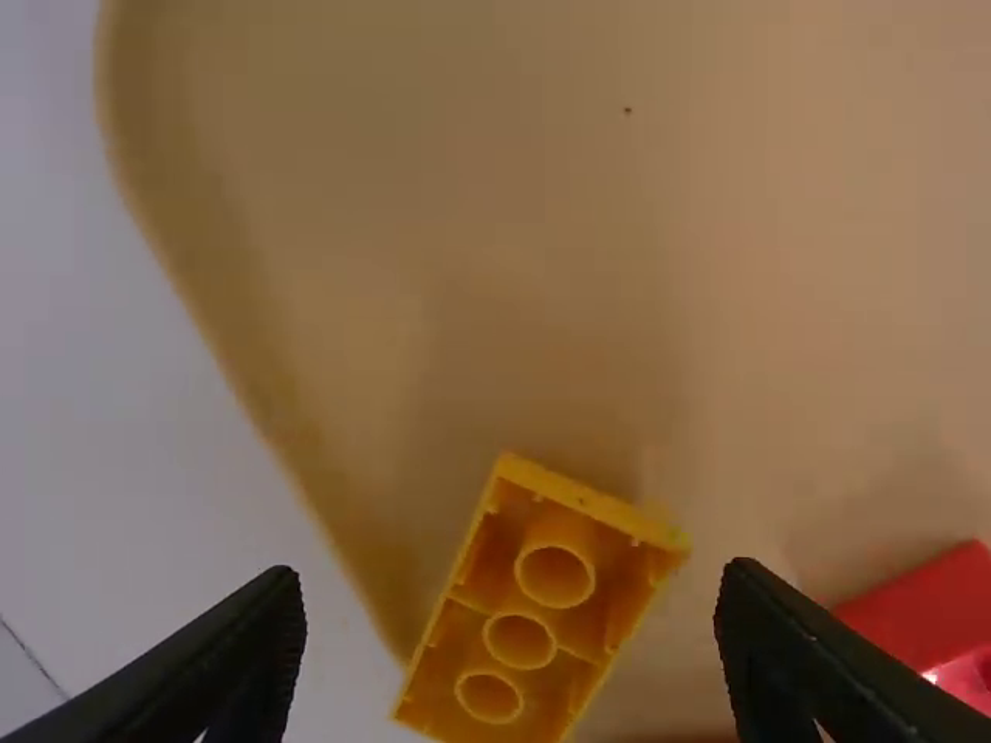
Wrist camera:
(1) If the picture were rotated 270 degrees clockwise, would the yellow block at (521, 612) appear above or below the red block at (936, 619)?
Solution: Below
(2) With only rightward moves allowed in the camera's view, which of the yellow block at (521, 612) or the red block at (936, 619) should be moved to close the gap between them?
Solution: The yellow block
